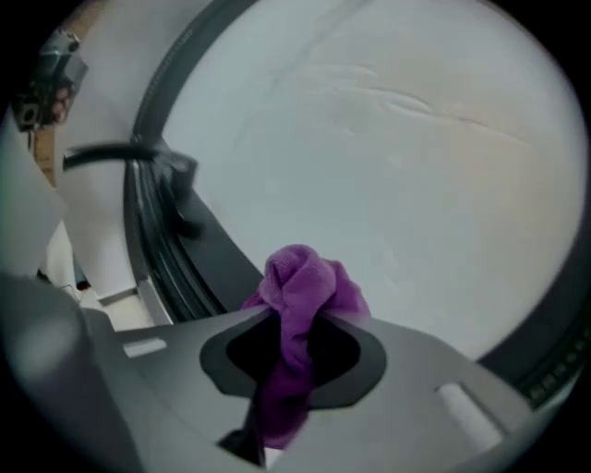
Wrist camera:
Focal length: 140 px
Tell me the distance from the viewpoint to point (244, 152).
About 0.149 metres.
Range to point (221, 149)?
About 0.162 metres.
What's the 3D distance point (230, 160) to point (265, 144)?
About 0.057 metres.
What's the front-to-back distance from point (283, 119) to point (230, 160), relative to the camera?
About 0.038 metres.
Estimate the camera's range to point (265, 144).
About 0.136 metres.
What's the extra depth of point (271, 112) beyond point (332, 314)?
About 0.052 metres.
